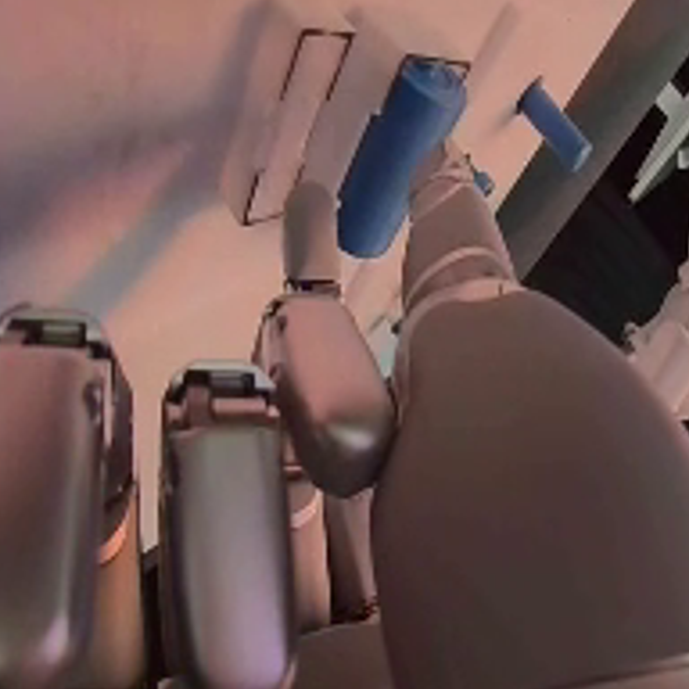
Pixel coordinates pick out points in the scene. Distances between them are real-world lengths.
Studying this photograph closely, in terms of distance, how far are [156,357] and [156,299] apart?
0.029 m

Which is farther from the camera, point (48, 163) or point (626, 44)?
point (626, 44)

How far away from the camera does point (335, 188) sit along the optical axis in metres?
0.158

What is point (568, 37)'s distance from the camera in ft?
0.753

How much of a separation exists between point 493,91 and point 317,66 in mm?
130

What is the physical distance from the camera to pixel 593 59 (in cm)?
27.7

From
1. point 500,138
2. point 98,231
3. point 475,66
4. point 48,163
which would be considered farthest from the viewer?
point 500,138

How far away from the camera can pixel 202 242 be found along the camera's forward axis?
0.512ft

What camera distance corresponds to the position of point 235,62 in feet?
0.375

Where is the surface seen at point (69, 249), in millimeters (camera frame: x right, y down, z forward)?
(-73, -20, 117)

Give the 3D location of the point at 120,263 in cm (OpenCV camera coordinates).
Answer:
(-6.7, -1.9, 13.5)

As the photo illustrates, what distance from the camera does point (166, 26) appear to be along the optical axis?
0.095 m

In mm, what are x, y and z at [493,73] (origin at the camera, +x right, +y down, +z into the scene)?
(66, -100, 200)

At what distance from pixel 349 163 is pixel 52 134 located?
89mm

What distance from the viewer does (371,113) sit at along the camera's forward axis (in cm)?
13.9

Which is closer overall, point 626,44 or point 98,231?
point 98,231

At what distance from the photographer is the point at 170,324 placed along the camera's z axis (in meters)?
0.173

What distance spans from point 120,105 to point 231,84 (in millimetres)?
30

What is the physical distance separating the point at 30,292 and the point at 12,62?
0.054 meters

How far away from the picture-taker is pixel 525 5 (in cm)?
17.9

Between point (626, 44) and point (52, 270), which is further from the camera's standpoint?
point (626, 44)

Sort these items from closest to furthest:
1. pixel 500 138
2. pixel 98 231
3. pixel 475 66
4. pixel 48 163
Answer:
1. pixel 48 163
2. pixel 98 231
3. pixel 475 66
4. pixel 500 138

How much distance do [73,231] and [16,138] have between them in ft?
0.099
